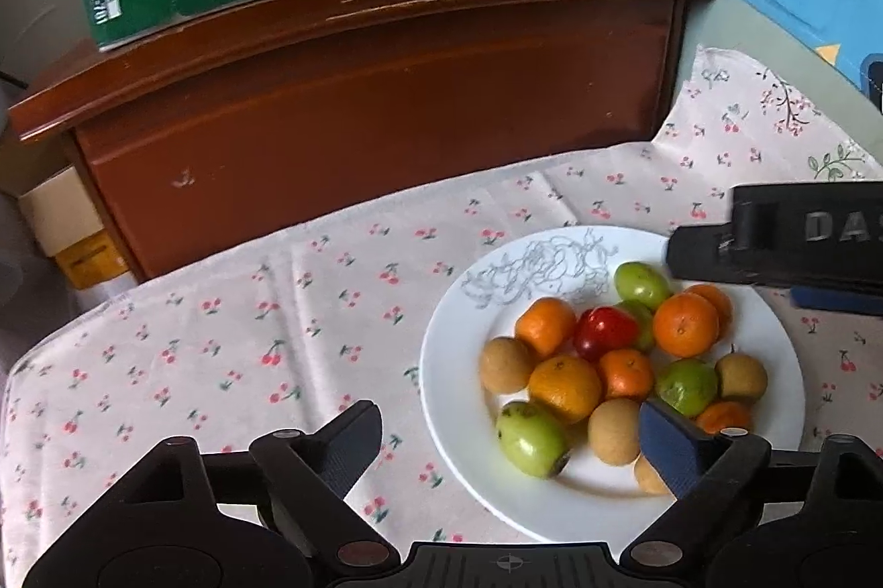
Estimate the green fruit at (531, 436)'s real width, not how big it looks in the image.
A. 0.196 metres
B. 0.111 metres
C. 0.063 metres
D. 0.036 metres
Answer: D
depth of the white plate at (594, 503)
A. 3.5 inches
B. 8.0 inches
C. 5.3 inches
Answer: B
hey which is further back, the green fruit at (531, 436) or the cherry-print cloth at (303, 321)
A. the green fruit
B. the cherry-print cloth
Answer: B
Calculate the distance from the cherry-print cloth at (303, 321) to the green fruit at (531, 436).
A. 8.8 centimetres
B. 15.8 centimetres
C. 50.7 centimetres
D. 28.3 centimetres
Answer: B
